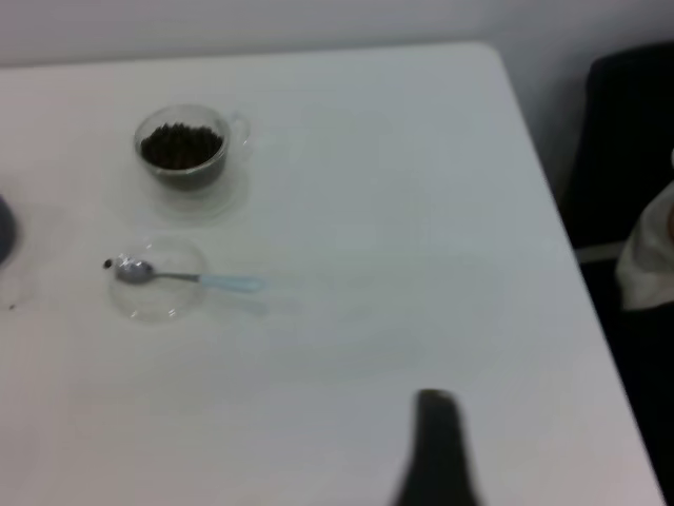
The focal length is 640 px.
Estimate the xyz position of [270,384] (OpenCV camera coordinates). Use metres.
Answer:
(-0.050, 0.103, 0.526)

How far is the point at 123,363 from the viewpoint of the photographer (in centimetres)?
53.6

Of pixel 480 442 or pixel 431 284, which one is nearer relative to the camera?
pixel 480 442

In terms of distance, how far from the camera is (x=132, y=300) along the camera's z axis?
0.569 metres

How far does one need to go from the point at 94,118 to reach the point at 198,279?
0.249m

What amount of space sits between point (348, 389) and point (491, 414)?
0.115m

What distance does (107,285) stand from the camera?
0.578 m

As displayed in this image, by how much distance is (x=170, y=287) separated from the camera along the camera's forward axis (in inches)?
22.71

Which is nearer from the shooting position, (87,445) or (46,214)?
(87,445)

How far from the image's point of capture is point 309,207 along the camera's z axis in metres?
0.630

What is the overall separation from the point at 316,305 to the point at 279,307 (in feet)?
0.107

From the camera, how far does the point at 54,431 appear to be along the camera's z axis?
1.654ft

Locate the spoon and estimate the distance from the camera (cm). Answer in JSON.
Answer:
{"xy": [189, 277], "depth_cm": 57.9}

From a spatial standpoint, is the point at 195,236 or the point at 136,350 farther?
the point at 195,236

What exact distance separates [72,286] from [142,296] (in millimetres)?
65

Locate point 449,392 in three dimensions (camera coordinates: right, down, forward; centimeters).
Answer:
(9.6, 10.9, 52.2)

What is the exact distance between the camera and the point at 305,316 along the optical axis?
56.1 cm

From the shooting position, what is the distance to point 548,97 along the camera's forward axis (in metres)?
0.912
